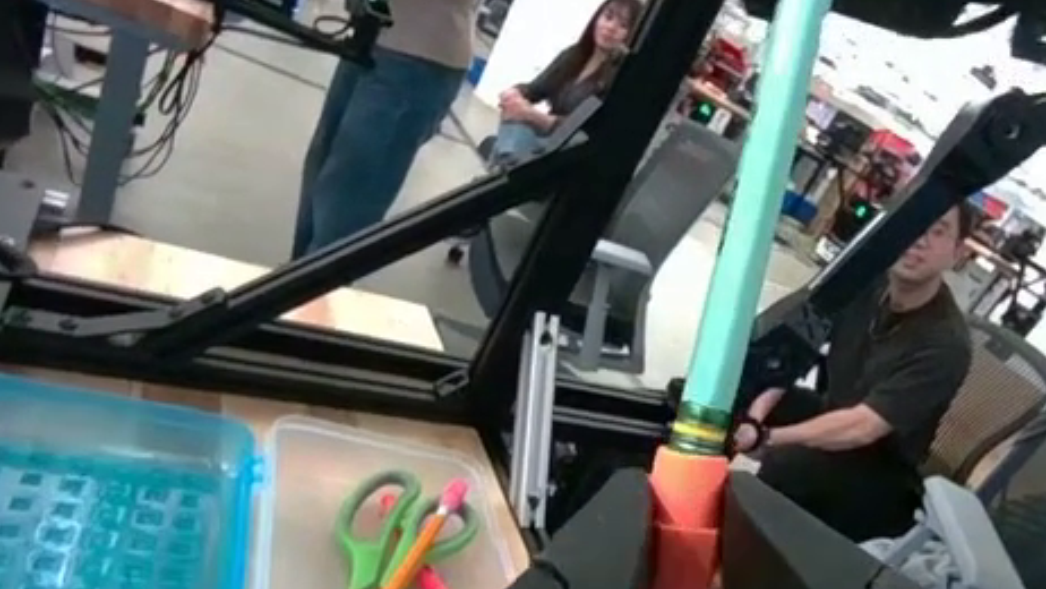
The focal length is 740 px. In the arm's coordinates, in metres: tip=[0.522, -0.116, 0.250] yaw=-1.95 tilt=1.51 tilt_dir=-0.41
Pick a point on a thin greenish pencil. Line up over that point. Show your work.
Thin greenish pencil: at (750, 236)
Going straight down, the gripper lands at: (697, 509)
Gap right in the picture ≈ -0.011 m, ignoring height (the point only appears right of the landing spot because of the viewpoint)
Gap up in the picture ≈ 0.013 m
Picture right, in the arm's axes = (cos(yaw), sin(yaw)) = (cos(-1.95), sin(-1.95)) = (-0.370, -0.929)
Picture up, in the arm's axes = (-sin(yaw), cos(yaw)) = (0.929, -0.370)
Move = gap right × picture right + gap up × picture up = -0.011 × (-0.370, -0.929) + 0.013 × (0.929, -0.370) = (0.016, 0.005) m
Goal = tip + move = (0.522, -0.116) + (0.016, 0.005) = (0.538, -0.111) m
Distance to move = √(0.016² + 0.005²) = 0.017 m
Lined up to begin with (within 0.02 m)? 0.017 < 0.02, so yes
